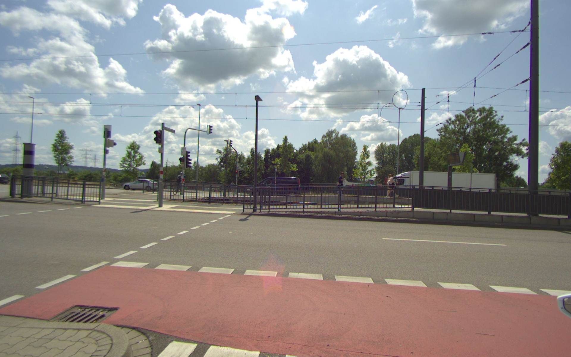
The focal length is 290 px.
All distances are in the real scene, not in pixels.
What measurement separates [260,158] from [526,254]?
63230 mm

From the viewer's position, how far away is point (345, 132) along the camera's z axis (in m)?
68.5

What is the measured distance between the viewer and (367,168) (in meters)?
42.1

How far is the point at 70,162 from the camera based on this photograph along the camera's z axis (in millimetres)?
45750

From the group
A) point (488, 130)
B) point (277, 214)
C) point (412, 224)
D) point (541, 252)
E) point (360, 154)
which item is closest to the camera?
point (541, 252)

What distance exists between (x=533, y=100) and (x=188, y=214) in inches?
551

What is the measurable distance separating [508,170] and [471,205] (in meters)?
50.3

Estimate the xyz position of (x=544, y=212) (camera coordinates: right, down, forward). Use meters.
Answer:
(10.11, 1.21, 11.53)

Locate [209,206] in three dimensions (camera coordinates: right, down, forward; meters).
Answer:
(-3.55, 1.11, 13.24)

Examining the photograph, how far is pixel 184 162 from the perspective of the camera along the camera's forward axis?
2407 cm

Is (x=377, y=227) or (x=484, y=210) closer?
(x=377, y=227)

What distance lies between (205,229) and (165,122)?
281 inches

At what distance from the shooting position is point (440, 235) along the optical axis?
8.21m

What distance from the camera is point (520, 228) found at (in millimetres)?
9995

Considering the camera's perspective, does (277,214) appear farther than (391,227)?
Yes

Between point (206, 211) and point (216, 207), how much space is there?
1390mm

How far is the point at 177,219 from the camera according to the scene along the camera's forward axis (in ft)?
30.3

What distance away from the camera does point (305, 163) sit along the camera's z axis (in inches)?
2898

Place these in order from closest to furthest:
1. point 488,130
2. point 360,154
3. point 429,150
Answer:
point 360,154
point 488,130
point 429,150

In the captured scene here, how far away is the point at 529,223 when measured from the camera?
10.5m

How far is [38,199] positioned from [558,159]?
55082 mm

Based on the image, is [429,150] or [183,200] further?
[429,150]

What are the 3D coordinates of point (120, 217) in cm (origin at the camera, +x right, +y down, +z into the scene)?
(-516, 110, 907)
